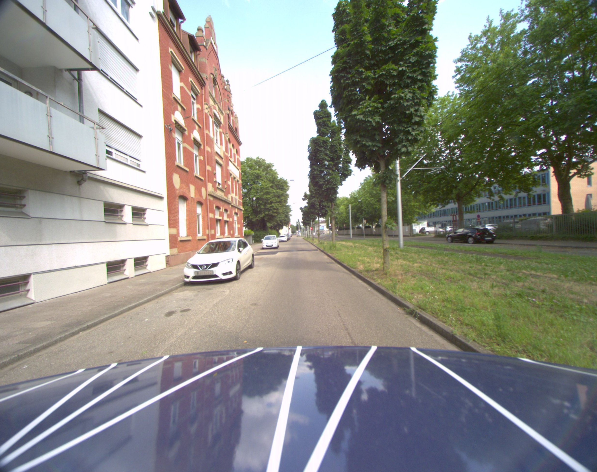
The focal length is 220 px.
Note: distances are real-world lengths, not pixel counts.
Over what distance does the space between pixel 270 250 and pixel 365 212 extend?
3528 cm

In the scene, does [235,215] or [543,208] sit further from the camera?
[543,208]

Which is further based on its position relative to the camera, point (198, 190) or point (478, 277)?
point (198, 190)

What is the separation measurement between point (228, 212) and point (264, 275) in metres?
13.3

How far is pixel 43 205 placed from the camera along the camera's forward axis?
573 cm

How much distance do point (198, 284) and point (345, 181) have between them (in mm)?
13983

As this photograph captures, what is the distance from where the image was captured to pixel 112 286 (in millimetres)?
7740

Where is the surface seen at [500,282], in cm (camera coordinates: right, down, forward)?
(538, 124, 587)

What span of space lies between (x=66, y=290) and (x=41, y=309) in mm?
802

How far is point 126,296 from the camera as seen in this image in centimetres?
648

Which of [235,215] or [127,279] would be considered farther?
[235,215]

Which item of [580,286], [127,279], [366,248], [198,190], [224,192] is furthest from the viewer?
[224,192]

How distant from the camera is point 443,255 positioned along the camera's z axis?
453 inches

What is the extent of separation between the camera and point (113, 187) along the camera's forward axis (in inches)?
310

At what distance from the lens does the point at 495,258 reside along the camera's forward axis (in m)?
10.3

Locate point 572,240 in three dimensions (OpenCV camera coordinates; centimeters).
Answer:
(1945, 29, 1560)

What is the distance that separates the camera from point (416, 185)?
28.5 m

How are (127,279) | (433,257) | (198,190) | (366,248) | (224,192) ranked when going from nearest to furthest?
(127,279), (433,257), (198,190), (366,248), (224,192)

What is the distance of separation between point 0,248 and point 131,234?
12.6ft

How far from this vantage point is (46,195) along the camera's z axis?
5.82 m

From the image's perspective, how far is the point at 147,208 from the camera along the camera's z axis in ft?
31.9

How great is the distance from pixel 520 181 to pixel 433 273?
22.4m

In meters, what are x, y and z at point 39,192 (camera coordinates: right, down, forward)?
(-6.58, -1.10, 5.65)
